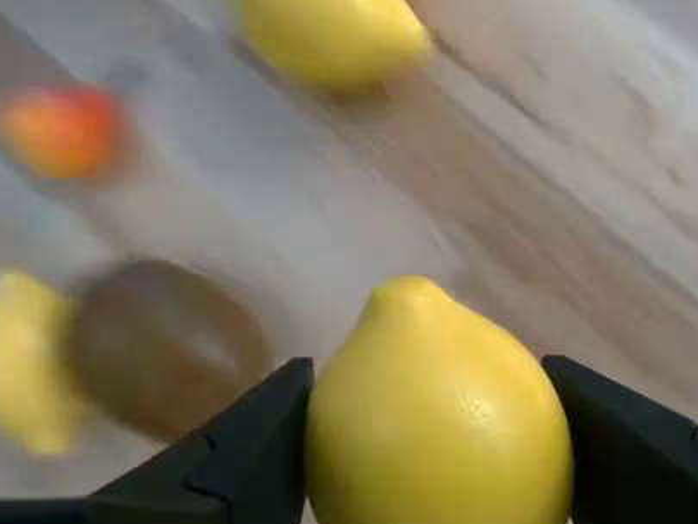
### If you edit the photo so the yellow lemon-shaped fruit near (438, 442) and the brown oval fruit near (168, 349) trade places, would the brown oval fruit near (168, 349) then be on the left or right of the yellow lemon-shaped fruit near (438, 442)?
right

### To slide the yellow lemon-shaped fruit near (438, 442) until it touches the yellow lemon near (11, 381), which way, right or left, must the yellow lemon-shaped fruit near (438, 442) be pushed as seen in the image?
left

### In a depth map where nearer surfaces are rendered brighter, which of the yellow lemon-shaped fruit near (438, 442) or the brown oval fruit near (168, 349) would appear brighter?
the yellow lemon-shaped fruit

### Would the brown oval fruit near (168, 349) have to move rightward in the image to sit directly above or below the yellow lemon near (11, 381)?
no

